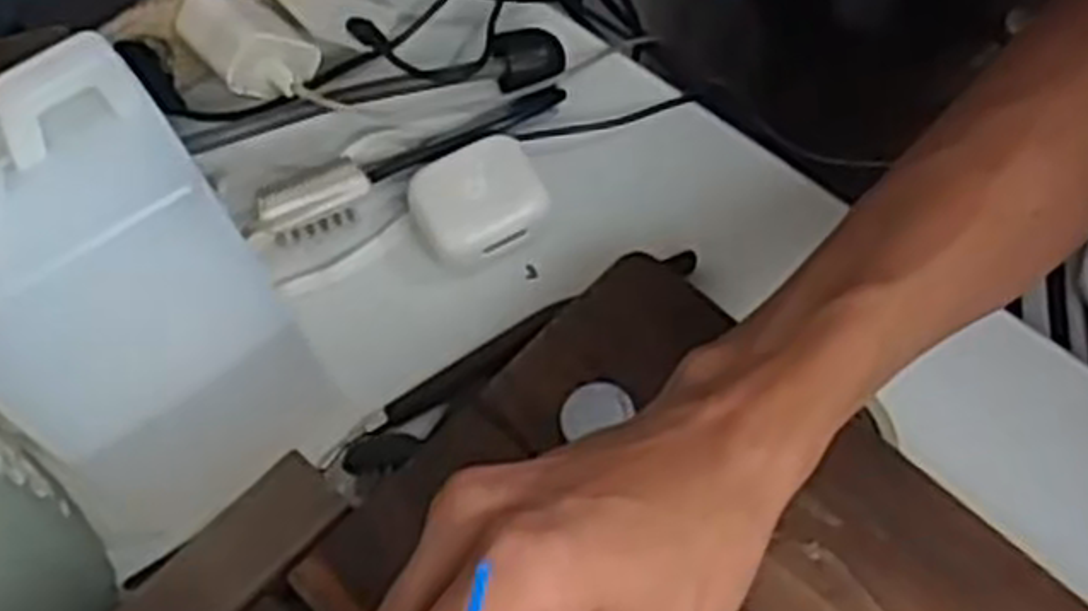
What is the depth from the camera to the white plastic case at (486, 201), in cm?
54.1
